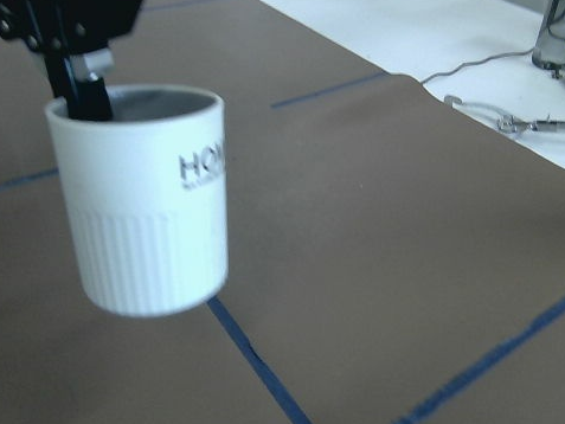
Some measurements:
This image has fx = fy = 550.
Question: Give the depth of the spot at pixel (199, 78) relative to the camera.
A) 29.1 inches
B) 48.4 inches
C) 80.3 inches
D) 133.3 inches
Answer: A

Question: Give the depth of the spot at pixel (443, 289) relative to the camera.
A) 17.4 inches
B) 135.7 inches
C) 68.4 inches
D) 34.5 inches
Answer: A

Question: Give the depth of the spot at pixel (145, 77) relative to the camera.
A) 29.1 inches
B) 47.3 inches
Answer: A

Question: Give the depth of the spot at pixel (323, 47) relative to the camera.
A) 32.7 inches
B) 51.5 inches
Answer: A

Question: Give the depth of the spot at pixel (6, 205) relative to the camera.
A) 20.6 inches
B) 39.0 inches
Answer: A

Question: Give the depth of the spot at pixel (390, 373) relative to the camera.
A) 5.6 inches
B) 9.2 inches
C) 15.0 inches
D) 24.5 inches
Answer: C

